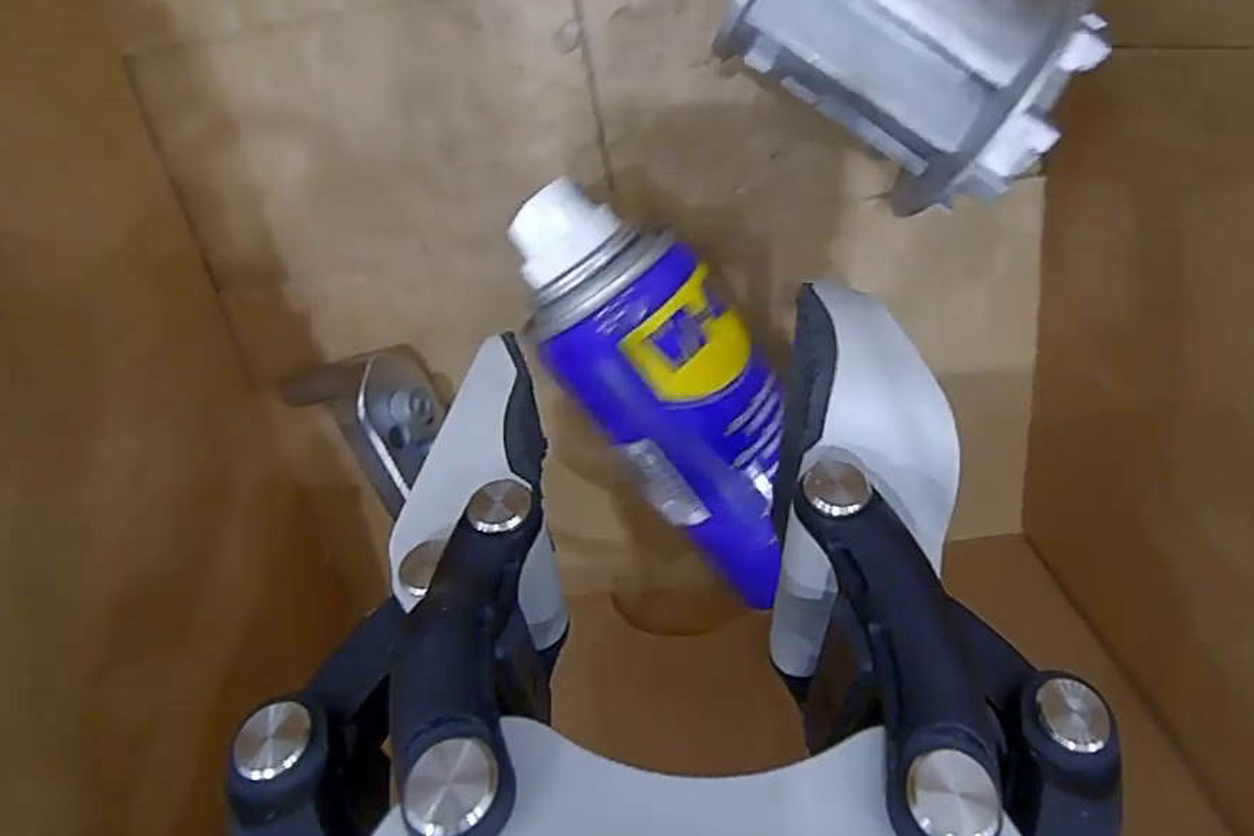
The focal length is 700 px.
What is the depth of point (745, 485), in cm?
15.3
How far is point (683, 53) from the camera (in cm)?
16.6
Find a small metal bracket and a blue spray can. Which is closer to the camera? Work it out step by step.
Small metal bracket: at (388, 405), depth ≈ 17.6 cm
Blue spray can: at (636, 330), depth ≈ 14.4 cm
Comparison: 14.4 < 17.6
Answer: blue spray can
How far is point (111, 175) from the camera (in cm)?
15.7
